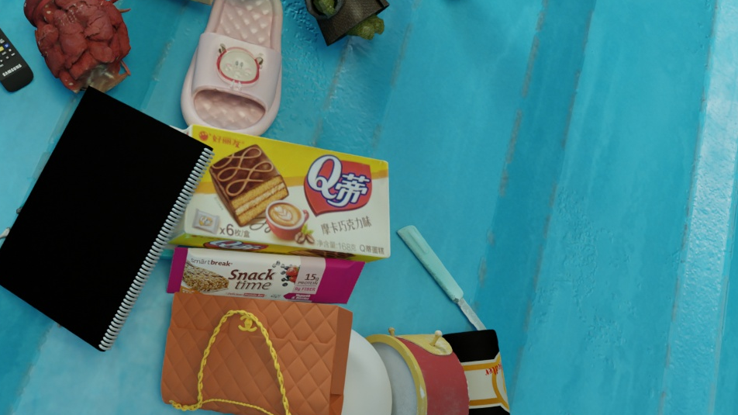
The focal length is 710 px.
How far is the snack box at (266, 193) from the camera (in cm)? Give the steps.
Endpoints: (172, 234), (389, 251)
Physical size ≈ 22.4 cm
Apparent size = √((389 − 172)² + (251 − 234)²) = 218 px
Distance = focal length × physical size ÷ apparent size = 710 × 22.4 ÷ 218 = 73.0 cm
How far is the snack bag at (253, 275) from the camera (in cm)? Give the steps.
Endpoints: (170, 269), (356, 281)
Physical size ≈ 19.1 cm
Apparent size = √((356 − 170)² + (281 − 269)²) = 186 px
Distance = focal length × physical size ÷ apparent size = 710 × 19.1 ÷ 186 = 72.9 cm
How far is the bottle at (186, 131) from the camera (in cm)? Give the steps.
Endpoints: (179, 127), (171, 255)
Physical size ≈ 13.3 cm
Apparent size = √((179 − 171)² + (255 − 127)²) = 128 px
Distance = focal length × physical size ÷ apparent size = 710 × 13.3 ÷ 128 = 73.8 cm
